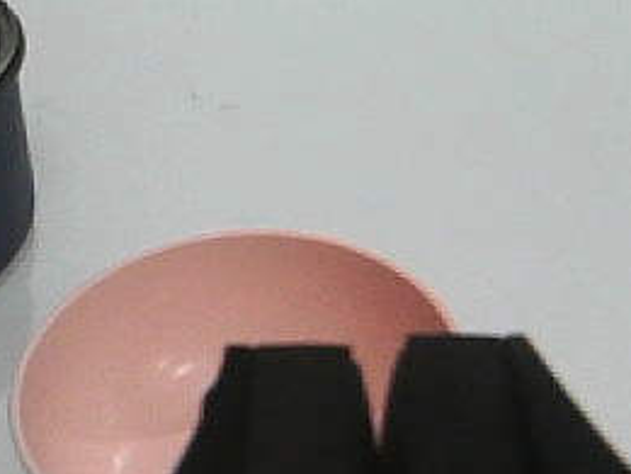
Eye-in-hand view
Question: Pixel (x=309, y=414) is how far from the camera? (in inches)
Answer: 3.7

Question: Assess if pixel (x=103, y=25) is at a larger distance from the camera than pixel (x=161, y=234).
Answer: Yes

Question: Give me the depth of pixel (x=464, y=120). (in inches)
Answer: 23.0

Question: Pixel (x=309, y=414) from pixel (x=464, y=120), distance? (in inches)
Answer: 19.7

Question: Depth of pixel (x=501, y=161) from the viewer? (in inches)
Answer: 21.9

